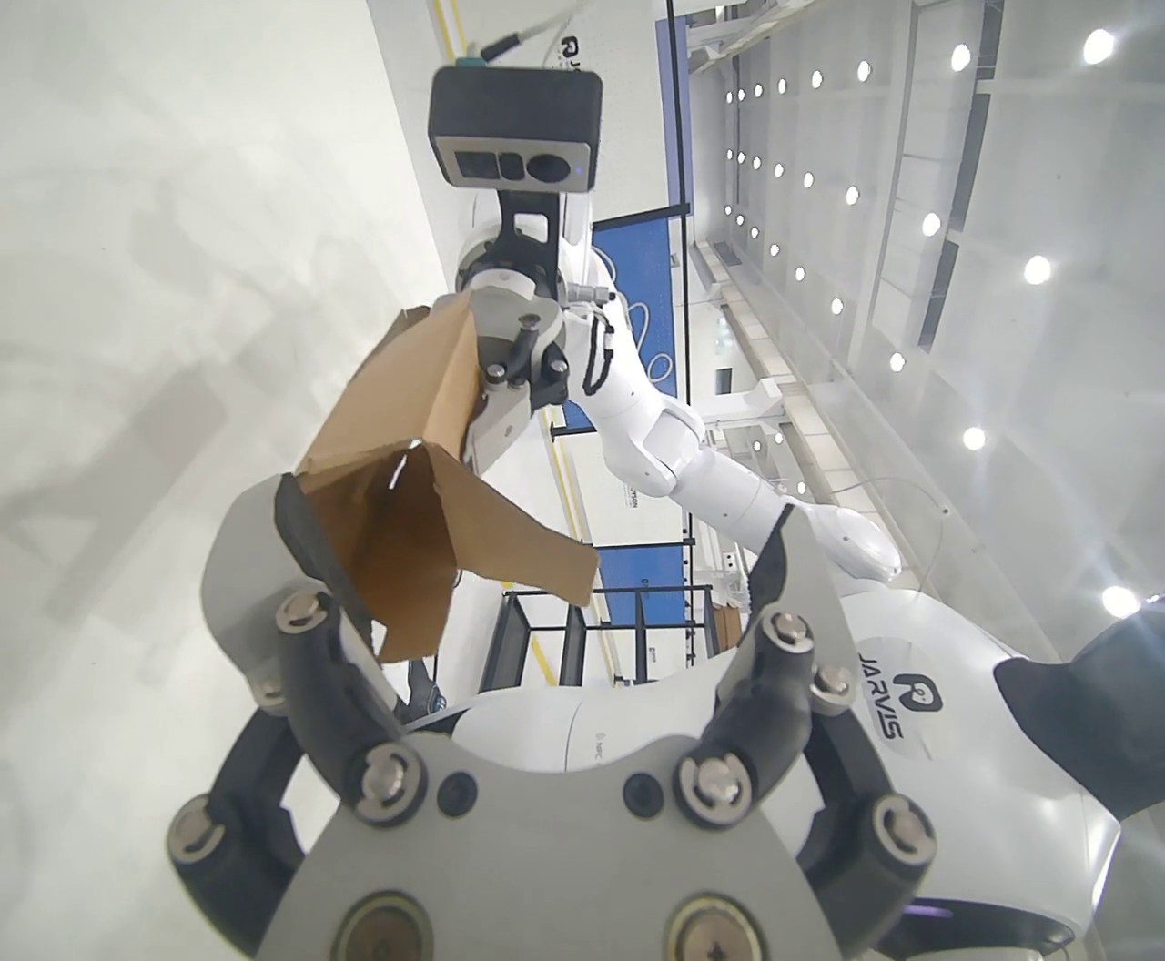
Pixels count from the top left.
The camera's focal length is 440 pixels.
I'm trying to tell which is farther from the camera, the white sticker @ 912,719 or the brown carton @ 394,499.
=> white sticker
